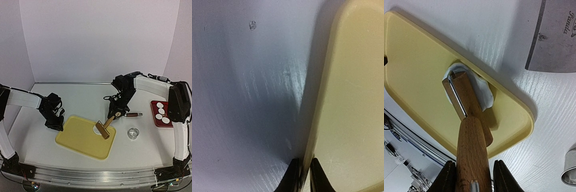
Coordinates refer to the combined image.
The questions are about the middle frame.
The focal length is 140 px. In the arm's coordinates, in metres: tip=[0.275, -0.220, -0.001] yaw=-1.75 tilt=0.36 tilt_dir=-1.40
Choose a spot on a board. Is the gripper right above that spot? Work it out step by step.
Board: pixel (374, 100)
Going straight down, the gripper lands at: (307, 162)
Gap right in the picture ~ 0.055 m
Gap up in the picture ~ 0.044 m
Picture right, in the arm's axes = (cos(yaw), sin(yaw)) = (cos(-1.75), sin(-1.75)) = (-0.178, -0.984)
Picture up, in the arm's axes = (-sin(yaw), cos(yaw)) = (0.984, -0.178)
Move = gap right * picture right + gap up * picture up = 0.055 * (-0.178, -0.984) + 0.044 * (0.984, -0.178) = (0.034, -0.062) m
Target = tip + move = (0.275, -0.220) + (0.034, -0.062) = (0.309, -0.282) m
Length of the move = sqrt(0.034**2 + (-0.062)**2) = 0.071 m
Lined up (within 0.02 m)? 0.071 >= 0.02, so no
